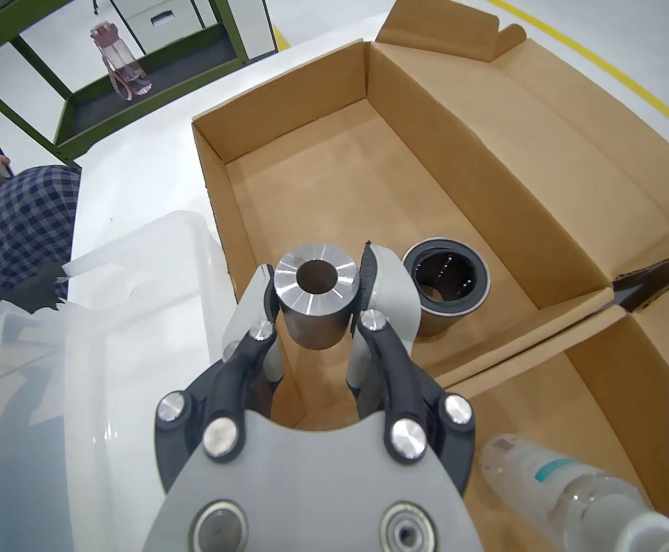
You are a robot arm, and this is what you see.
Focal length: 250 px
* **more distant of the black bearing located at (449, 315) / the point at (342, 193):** The point at (342, 193).
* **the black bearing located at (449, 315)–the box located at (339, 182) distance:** 0.187 m.
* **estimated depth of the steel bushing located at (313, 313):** 0.101 m.
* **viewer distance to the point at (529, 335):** 0.126 m.
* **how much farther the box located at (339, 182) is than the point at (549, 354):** 0.150 m.
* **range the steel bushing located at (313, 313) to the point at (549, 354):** 0.125 m.
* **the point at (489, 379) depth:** 0.123 m.
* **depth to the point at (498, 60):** 0.315 m.
